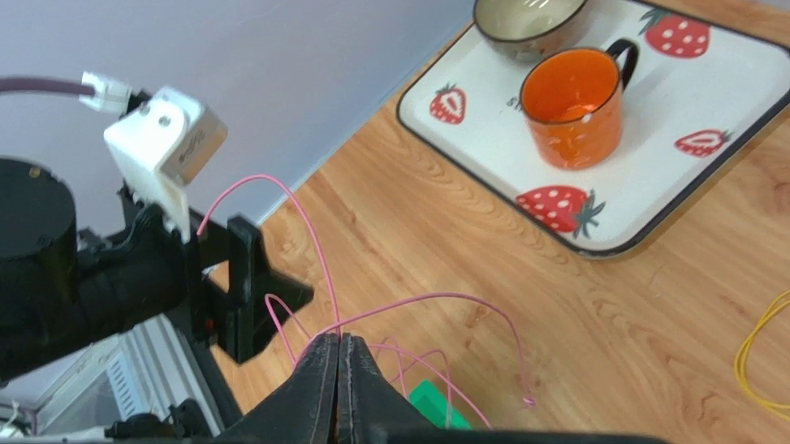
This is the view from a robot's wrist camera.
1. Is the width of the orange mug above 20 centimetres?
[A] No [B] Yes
A
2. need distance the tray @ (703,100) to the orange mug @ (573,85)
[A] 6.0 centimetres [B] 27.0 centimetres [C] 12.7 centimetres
C
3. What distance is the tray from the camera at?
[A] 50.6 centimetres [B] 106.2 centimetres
A
